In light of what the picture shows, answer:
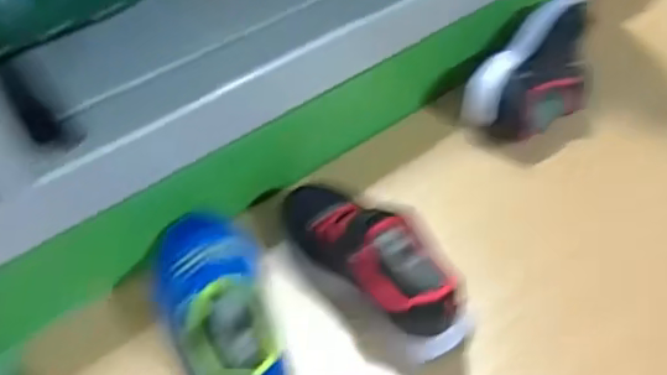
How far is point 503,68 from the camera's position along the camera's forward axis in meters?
0.638

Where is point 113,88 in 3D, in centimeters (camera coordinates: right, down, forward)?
(-15.0, -7.2, 57.4)

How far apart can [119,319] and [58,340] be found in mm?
42

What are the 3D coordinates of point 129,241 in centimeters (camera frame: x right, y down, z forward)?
(-14.5, 4.1, 59.9)

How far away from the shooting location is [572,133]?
2.181 feet

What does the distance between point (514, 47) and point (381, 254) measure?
0.878ft

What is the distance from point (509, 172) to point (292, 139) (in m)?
0.194

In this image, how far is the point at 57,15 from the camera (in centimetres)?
50.3

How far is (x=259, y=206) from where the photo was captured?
2.077 ft

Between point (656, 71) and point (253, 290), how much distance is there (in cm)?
47.6

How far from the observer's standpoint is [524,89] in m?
0.643

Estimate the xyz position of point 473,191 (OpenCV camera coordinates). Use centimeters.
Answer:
(12.6, 0.3, 62.9)

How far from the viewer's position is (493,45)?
704 mm

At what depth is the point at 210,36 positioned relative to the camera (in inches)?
24.91

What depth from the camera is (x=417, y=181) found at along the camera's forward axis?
2.104 feet

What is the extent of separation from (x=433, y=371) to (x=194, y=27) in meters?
0.343

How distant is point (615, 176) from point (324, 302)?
0.290 meters

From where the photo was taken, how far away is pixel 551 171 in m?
0.643
